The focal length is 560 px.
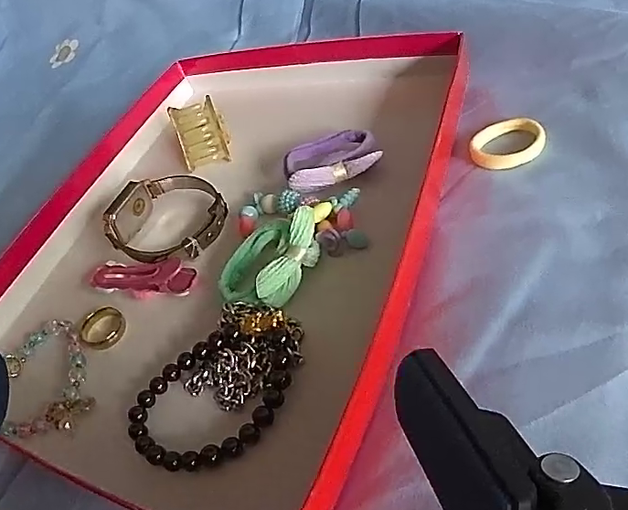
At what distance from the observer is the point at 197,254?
0.894 ft

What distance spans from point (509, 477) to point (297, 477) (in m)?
0.11

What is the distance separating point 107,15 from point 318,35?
30.6 cm

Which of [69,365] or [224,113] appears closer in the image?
[69,365]

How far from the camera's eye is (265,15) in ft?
1.60

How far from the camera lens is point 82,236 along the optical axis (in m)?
0.31

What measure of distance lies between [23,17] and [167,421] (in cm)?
68.3

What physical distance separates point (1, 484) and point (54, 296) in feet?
0.37

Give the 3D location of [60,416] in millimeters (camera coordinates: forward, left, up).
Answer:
(216, 105, -72)

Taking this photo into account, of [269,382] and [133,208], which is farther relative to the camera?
[133,208]

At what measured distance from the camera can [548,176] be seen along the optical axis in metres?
0.24

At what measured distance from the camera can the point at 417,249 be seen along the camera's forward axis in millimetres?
213

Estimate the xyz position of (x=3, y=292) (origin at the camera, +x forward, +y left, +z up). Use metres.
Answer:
(0.271, 0.166, -0.024)

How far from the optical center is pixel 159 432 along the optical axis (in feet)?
0.67

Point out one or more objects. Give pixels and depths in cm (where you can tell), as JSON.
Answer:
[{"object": "yellow hair tie", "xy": [506, 143]}, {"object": "red tray", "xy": [405, 293], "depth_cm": 20.4}]

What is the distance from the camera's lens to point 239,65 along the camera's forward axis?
1.219ft

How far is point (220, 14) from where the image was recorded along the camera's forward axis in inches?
20.37

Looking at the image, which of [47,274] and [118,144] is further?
[118,144]
